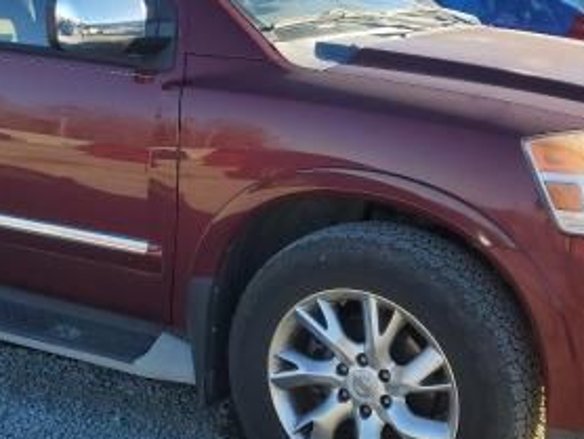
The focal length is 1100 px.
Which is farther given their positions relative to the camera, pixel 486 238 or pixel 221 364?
pixel 221 364

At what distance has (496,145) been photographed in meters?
2.98

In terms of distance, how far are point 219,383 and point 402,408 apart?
663 mm

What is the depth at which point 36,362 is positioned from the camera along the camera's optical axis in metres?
4.47

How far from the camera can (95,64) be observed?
3.58 metres

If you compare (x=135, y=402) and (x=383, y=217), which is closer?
(x=383, y=217)

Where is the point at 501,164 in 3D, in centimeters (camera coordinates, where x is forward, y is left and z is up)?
(297, -55, 15)

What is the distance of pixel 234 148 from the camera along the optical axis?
131 inches

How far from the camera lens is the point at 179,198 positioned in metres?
3.45

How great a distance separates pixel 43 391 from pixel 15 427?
1.19 ft

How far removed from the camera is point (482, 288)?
9.91 ft

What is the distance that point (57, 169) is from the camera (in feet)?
12.0

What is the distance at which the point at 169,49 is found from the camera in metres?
3.48

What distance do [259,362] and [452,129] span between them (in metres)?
0.91

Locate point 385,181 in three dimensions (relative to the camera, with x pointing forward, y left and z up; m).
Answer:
(3.11, -0.26, 0.11)

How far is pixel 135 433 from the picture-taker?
3.82 meters

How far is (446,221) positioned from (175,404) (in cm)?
153

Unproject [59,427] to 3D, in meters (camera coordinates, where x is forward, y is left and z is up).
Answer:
(3.83, 0.82, -0.73)

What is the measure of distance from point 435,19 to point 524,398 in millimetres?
1800

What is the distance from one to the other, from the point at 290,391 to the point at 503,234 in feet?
2.68

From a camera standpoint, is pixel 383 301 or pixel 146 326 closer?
pixel 383 301
